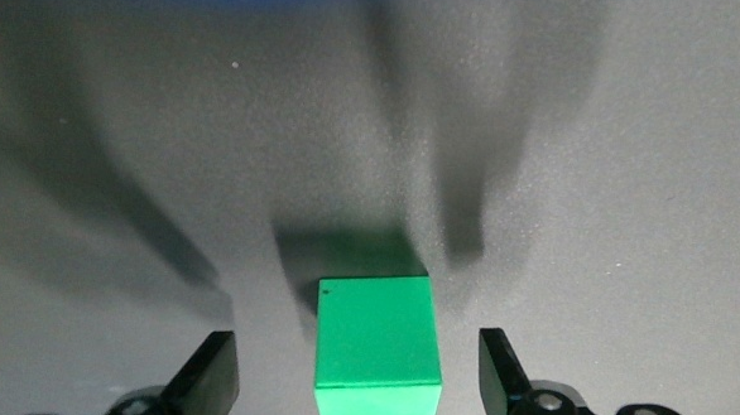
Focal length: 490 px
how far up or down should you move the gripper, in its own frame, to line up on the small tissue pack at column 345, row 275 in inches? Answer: Can't see any small tissue pack
Gripper vs the green cube at column 376, row 348 in the camera picture: move up or move down to point straight at it? Answer: Up
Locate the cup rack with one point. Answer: No cup rack in this image
